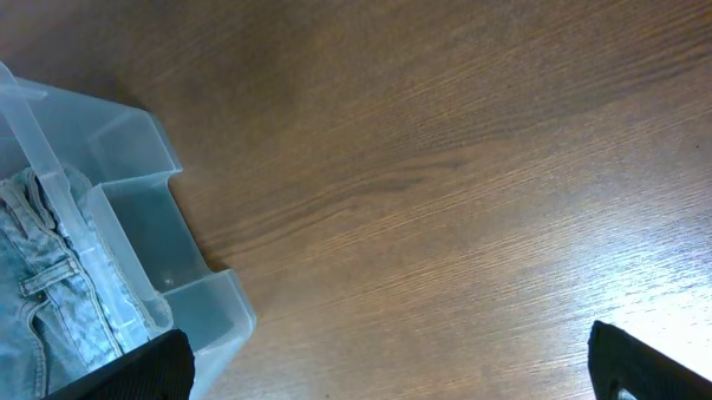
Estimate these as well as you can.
Robot, how far forward along the gripper's pointing direction is the container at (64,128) from your fingertips?
Answer: 22.7 cm
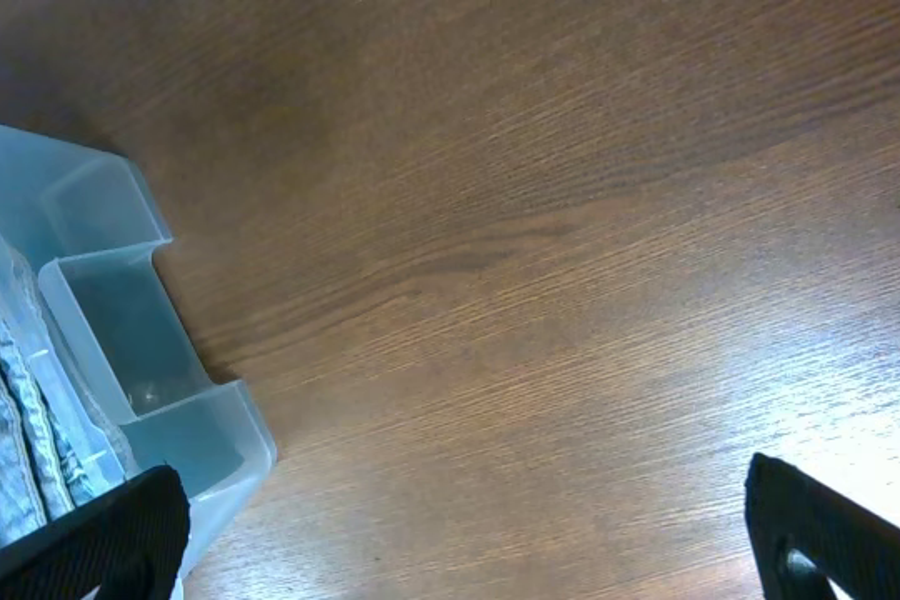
Robot, how far forward along the gripper's pointing direction is the container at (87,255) from your fingertips?
Answer: 20.8 cm
